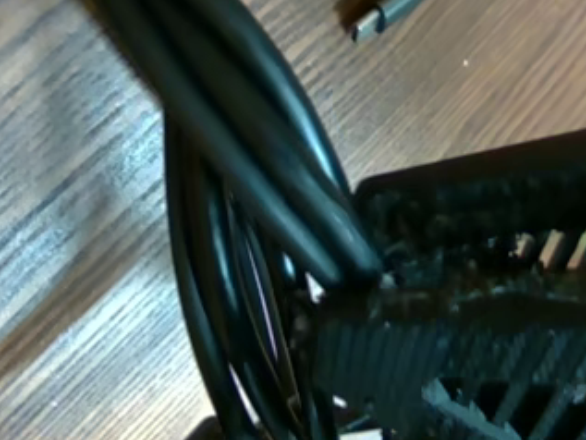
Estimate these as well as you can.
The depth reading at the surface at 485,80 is 20.0 centimetres.
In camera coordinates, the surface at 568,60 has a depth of 22.4 centimetres.
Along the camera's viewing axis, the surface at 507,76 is 20.7 centimetres out.
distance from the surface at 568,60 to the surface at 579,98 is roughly 2.5 centimetres
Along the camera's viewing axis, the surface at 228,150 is 7.4 centimetres out.
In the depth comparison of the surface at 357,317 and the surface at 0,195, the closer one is the surface at 357,317.
